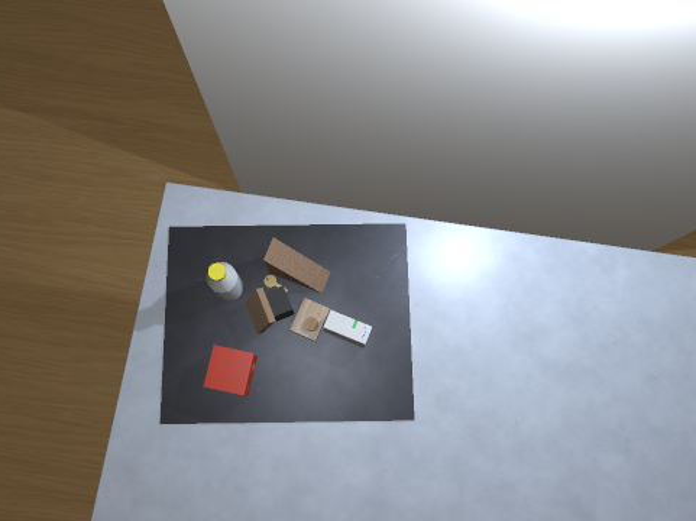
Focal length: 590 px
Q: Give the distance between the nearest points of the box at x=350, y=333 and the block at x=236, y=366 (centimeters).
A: about 13 cm
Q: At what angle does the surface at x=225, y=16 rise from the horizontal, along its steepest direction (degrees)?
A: about 90°
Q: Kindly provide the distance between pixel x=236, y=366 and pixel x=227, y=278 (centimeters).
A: about 16 cm
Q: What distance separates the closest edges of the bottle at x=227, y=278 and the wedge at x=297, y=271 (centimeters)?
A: about 5 cm
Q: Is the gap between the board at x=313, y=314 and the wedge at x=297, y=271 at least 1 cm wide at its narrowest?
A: yes
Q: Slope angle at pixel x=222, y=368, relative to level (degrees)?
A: about 0°
